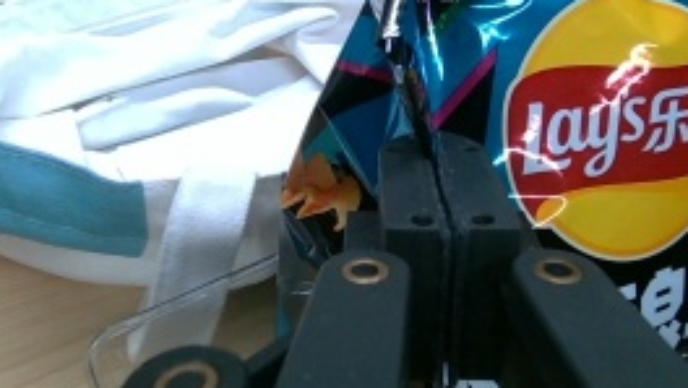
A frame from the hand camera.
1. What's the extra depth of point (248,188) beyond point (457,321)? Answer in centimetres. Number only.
10.5
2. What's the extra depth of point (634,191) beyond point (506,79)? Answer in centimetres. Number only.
2.2
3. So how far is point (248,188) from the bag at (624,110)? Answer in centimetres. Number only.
11.6
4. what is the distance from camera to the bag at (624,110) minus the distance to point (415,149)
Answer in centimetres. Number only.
2.1
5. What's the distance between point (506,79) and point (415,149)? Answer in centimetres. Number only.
2.8
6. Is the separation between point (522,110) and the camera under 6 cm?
nope
